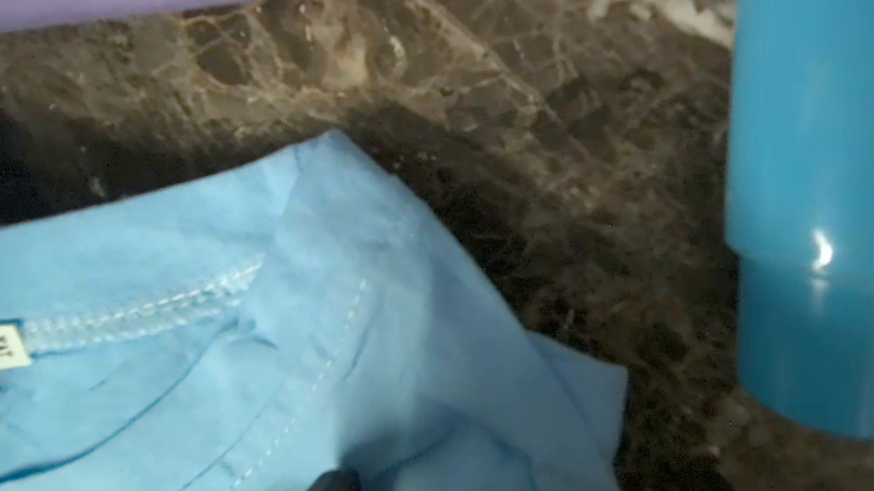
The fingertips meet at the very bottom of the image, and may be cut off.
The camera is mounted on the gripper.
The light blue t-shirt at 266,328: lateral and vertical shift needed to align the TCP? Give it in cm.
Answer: Left by 4.7 centimeters, then up by 2.2 centimeters.
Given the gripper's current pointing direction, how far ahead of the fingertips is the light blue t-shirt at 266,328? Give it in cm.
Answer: 1.5 centimeters.
